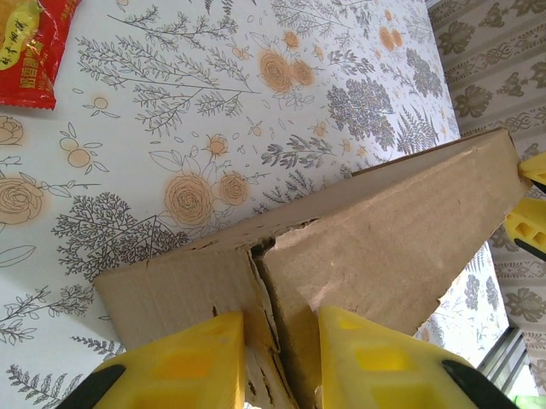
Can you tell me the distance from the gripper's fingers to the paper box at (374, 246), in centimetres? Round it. 5 cm
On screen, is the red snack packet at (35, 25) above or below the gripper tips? above
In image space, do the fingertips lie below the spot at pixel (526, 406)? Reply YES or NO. NO
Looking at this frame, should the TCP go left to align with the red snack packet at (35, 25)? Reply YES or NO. YES
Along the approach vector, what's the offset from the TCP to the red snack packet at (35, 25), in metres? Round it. 0.15 m
